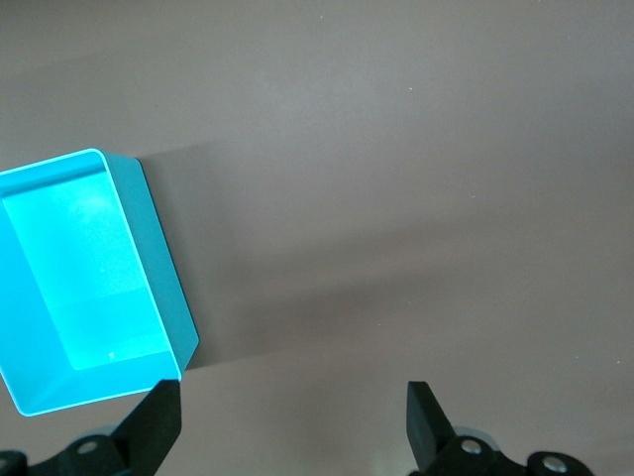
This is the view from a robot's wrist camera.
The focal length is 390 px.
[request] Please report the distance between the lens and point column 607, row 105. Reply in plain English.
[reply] 20.3 inches or so.
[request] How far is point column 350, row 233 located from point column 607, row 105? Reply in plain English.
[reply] Close to 15.3 inches.
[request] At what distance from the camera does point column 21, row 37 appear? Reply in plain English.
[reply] Close to 20.5 inches.
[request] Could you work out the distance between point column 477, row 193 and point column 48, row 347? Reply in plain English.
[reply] I'd say 27.1 inches.
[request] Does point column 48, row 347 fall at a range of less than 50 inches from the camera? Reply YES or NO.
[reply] YES
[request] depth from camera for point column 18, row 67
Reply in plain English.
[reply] I'd say 20.8 inches.
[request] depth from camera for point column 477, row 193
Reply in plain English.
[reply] Its depth is about 21.5 inches.
